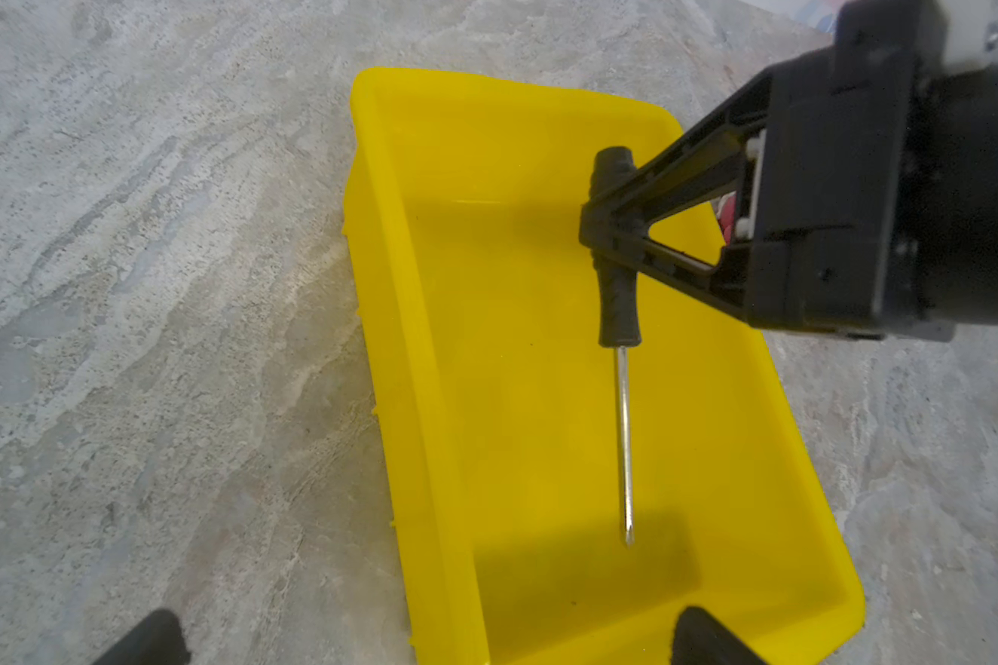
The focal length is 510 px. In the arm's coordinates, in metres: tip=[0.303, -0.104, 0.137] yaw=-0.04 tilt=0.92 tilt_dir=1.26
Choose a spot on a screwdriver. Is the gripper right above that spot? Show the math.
Screwdriver: pixel (613, 158)
Where the gripper would land: (323, 606)
Gap right in the image ~ 0.089 m
Gap up in the image ~ 0.152 m
Image right, in the arm's axes = (cos(yaw), sin(yaw)) = (cos(-0.04), sin(-0.04)) = (0.999, -0.040)
Image up, in the arm's axes = (-sin(yaw), cos(yaw)) = (0.040, 0.999)
Move = gap right * image right + gap up * image up = 0.089 * (0.999, -0.040) + 0.152 * (0.040, 0.999) = (0.095, 0.148) m
Goal = tip + move = (0.303, -0.104) + (0.095, 0.148) = (0.398, 0.044) m
Distance to move = sqrt(0.095**2 + 0.148**2) = 0.176 m
Lined up (within 0.02 m)? 0.176 >= 0.02, so no
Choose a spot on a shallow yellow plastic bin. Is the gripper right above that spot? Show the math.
Shallow yellow plastic bin: pixel (543, 611)
Where the gripper would land: (323, 606)
Gap right in the image ~ 0.099 m
Gap up in the image ~ -0.004 m
Image right, in the arm's axes = (cos(yaw), sin(yaw)) = (cos(-0.04), sin(-0.04)) = (0.999, -0.040)
Image up, in the arm's axes = (-sin(yaw), cos(yaw)) = (0.040, 0.999)
Move = gap right * image right + gap up * image up = 0.099 * (0.999, -0.040) + (-0.004) * (0.040, 0.999) = (0.099, -0.008) m
Goal = tip + move = (0.303, -0.104) + (0.099, -0.008) = (0.402, -0.112) m
Distance to move = sqrt(0.099**2 + (-0.008)**2) = 0.099 m
Lined up (within 0.02 m)? 0.099 >= 0.02, so no
